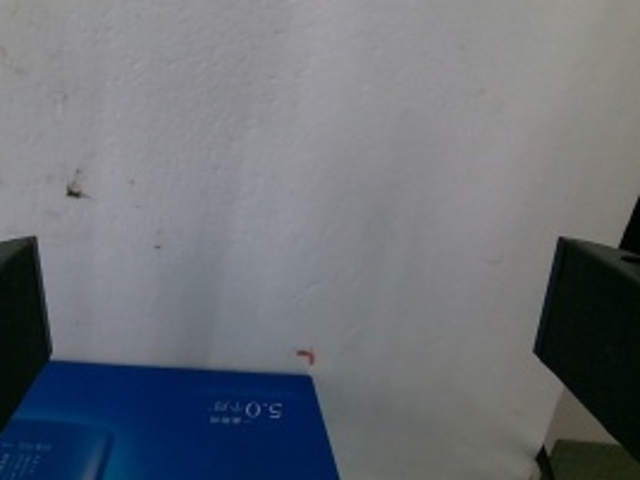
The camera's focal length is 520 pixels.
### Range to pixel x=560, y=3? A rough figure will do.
22 cm

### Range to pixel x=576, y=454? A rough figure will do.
32 cm

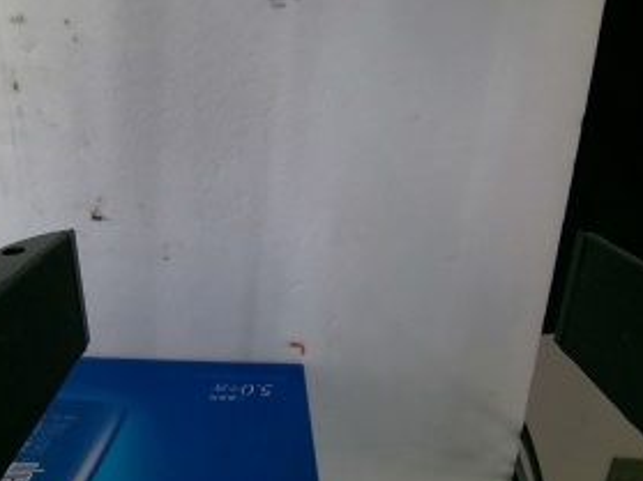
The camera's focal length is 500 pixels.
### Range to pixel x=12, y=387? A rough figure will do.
7 cm

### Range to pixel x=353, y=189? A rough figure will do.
27 cm

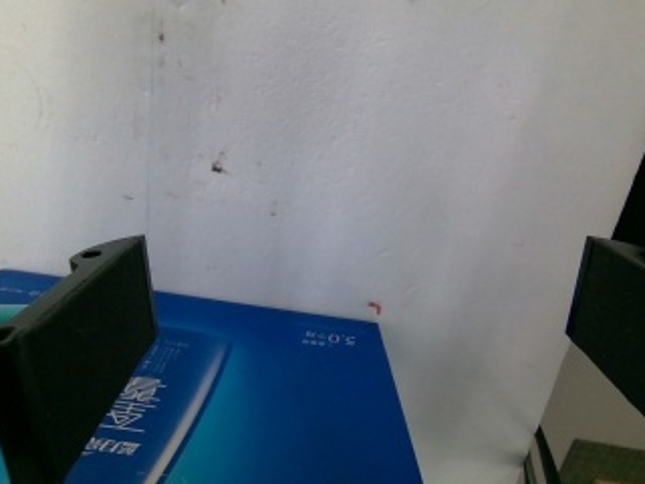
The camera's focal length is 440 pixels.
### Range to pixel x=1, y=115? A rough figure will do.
25 cm

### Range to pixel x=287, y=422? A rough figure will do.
20 cm

